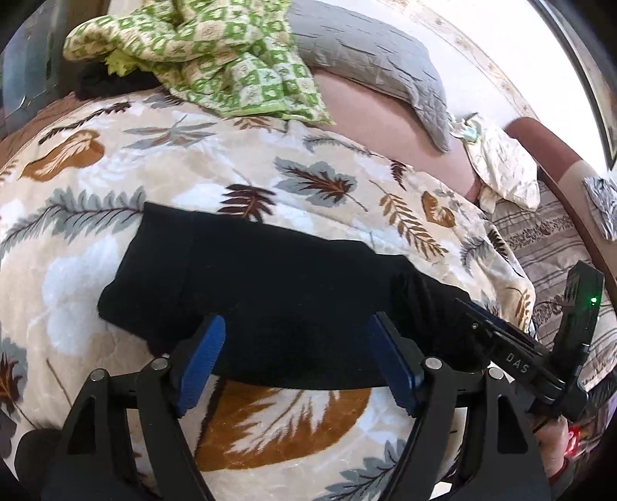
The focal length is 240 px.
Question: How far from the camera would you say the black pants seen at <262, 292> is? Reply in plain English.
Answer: Around 18cm.

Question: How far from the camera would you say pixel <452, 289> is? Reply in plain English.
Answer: 24cm, roughly.

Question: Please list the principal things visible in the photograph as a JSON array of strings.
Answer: ["black garment", "leaf-print blanket", "green and white patterned cloth", "grey pillow", "white cloth", "striped fabric", "black gripper jaws with blue pads", "hand"]

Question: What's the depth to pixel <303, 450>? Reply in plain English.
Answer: Roughly 13cm.

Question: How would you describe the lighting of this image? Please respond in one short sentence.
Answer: The scene is brightly lit, with the white area at the upper right appearing overexposed.

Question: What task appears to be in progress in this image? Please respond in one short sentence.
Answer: A two-jawed gripper device appears to be being used to handle or fold a black garment laid on a bed-like surface.

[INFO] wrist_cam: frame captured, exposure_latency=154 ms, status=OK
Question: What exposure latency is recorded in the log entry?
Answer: 154 ms

